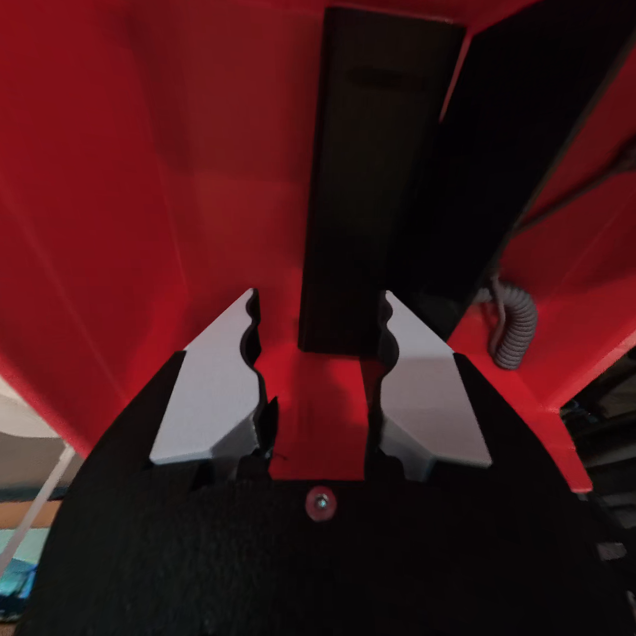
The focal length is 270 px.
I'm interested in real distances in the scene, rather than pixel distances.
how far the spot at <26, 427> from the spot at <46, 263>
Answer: ~31.8 cm
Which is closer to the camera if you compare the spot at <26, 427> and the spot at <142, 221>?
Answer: The spot at <142, 221>
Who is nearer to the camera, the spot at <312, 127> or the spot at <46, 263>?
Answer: The spot at <46, 263>
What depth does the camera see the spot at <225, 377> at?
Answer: ~8.1 cm
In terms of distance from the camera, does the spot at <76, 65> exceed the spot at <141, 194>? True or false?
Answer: False
